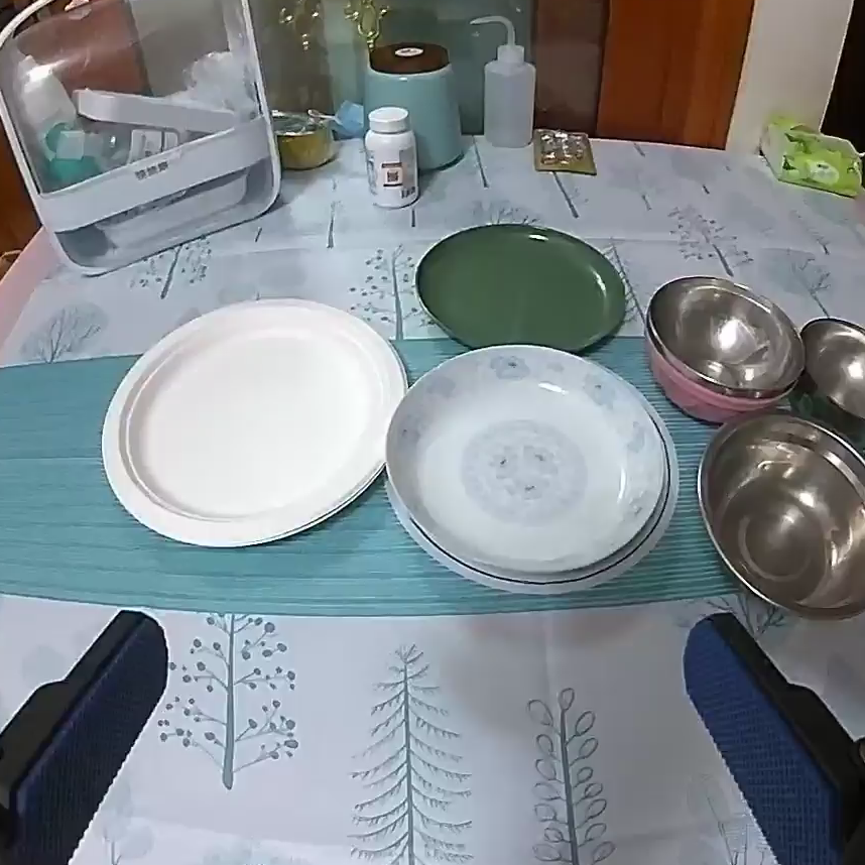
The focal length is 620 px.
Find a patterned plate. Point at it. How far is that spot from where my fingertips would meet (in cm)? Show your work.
Where the fingertips would meet: at (418, 605), depth: about 13.1 cm
Patterned plate: at (524, 454), depth: about 42.0 cm
Ahead = object depth - fingertip depth = 42.0 - 13.1 = 28.9 cm
Right of the fingertips: about 7.2 cm
Down from the fingertips: about -2.7 cm
Distance = sqrt(ahead^2 + right^2 + down^2) = sqrt(28.9^2 + 7.2^2 + (-2.7)^2) = 29.9 cm
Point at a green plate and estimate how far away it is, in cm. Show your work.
Position in the image: (518, 284)
Opposite edges: (415, 282), (625, 292)
Size in the image = sqrt((625 - 415)^2 + (292 - 282)^2) = 210 px
True size: about 18.1 cm
Depth = focal length * true size / size in the image = 620 * 18.1 / 210 = 53.4 cm
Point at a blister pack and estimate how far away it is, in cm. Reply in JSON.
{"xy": [565, 150], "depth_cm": 69.0}
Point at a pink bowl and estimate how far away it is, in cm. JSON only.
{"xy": [721, 339], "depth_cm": 43.1}
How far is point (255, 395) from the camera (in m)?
0.463
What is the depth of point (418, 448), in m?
0.424
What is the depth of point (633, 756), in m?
0.297
